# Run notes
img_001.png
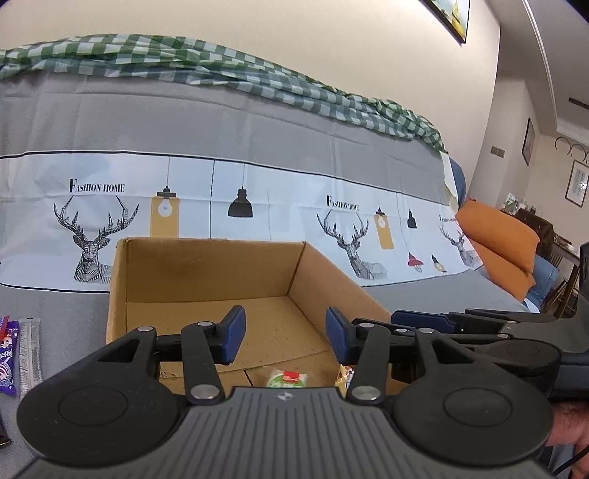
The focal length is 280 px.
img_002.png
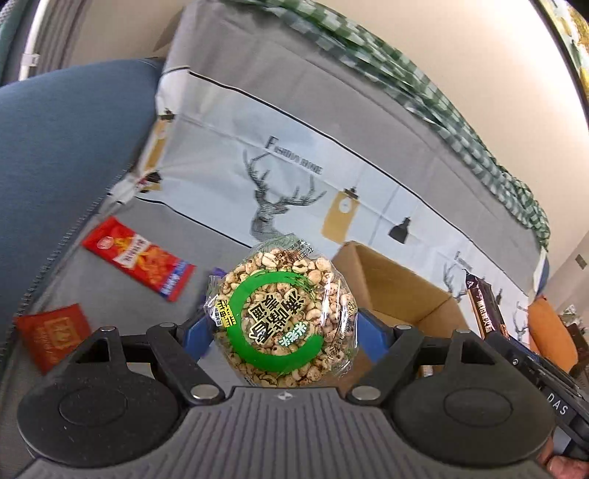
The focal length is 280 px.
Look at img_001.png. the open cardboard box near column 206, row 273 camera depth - 369 millimeters
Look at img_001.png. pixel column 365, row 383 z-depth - 63 millimeters
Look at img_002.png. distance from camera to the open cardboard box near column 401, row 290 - 438 millimeters
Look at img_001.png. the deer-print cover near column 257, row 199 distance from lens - 609 millimeters
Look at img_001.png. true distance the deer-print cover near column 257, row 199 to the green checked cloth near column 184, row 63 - 356 millimeters
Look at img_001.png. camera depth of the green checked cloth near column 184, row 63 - 456 millimeters
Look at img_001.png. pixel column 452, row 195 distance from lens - 1122 millimeters
